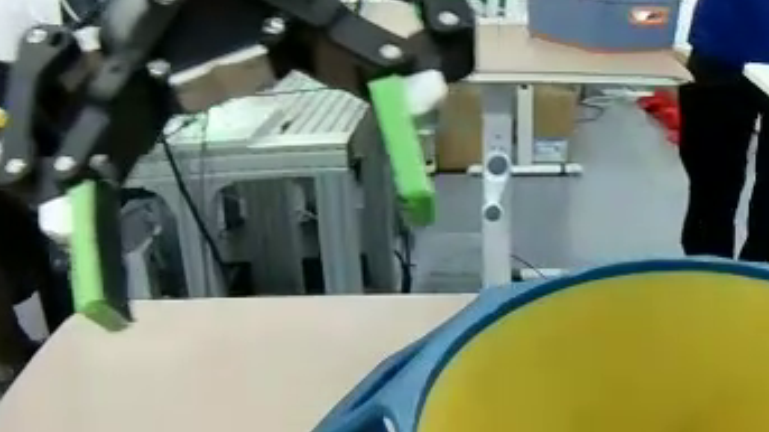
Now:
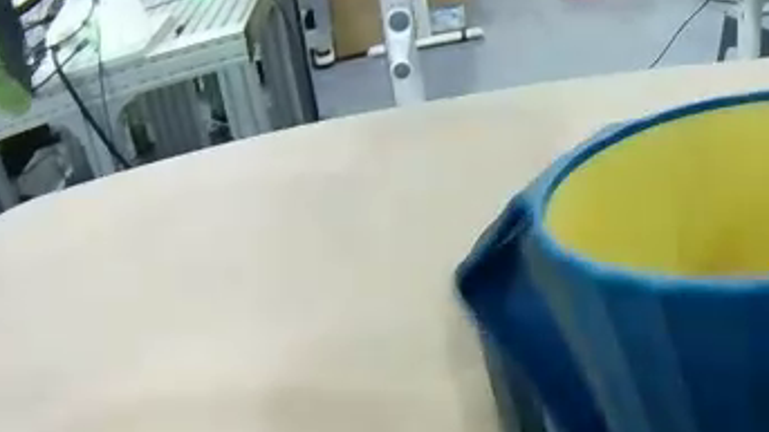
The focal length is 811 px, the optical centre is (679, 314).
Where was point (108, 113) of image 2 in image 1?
[204, 191]
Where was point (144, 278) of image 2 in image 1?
[216, 422]
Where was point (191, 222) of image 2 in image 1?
[266, 375]
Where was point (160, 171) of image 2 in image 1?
[244, 310]
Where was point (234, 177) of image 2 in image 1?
[311, 337]
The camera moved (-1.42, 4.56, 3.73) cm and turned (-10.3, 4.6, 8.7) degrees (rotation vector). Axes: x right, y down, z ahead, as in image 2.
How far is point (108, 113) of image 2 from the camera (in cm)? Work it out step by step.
Same point in image 1: (204, 191)
Lens distortion: too large to triangulate
Depth ≈ 107.1 cm
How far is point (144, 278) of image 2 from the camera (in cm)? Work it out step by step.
Same point in image 1: (216, 422)
Lens distortion: too large to triangulate
Depth ≈ 32.2 cm
